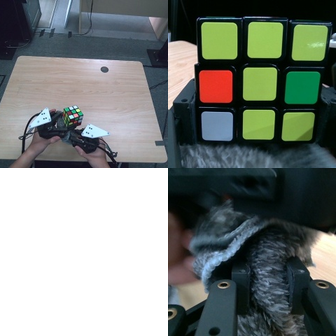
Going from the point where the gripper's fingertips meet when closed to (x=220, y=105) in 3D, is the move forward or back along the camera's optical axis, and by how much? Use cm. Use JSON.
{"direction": "back", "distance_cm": 3.3}

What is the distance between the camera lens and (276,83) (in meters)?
0.077

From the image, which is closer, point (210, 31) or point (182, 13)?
point (210, 31)

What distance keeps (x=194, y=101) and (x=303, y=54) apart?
59mm

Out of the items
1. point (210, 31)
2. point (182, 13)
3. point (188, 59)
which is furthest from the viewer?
point (182, 13)

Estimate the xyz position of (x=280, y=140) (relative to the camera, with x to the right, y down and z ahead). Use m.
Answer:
(0.016, 0.031, 0.087)

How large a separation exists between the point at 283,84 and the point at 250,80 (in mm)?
16

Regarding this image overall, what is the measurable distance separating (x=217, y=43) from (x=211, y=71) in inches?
0.55

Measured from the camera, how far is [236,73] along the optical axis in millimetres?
75

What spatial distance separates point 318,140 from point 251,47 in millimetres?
61

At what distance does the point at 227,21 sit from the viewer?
0.068m

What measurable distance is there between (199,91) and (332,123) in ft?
0.225

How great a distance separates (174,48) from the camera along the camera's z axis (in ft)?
1.734

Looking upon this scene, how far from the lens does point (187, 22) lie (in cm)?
136.4

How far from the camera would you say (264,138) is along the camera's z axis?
0.085 metres

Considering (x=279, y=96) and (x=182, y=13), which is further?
(x=182, y=13)

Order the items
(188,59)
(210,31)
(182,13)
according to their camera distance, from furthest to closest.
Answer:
1. (182,13)
2. (188,59)
3. (210,31)

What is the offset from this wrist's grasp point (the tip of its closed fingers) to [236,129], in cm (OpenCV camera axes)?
(-0.6, 2.3, -2.9)

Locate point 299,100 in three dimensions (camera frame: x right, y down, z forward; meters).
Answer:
(0.024, 0.008, 0.081)

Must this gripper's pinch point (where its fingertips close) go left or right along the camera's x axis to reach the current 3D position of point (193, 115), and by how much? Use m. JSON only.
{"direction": "left", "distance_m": 0.027}

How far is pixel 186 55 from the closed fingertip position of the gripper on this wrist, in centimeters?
46.0

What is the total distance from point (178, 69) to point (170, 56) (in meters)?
0.090

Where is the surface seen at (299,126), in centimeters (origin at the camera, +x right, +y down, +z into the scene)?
(2.5, 2.3, 8.5)

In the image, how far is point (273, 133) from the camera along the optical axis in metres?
0.085

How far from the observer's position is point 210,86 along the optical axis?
7.5 cm

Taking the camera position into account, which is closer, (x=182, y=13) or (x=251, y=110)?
(x=251, y=110)

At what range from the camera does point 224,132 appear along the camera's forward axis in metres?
0.082
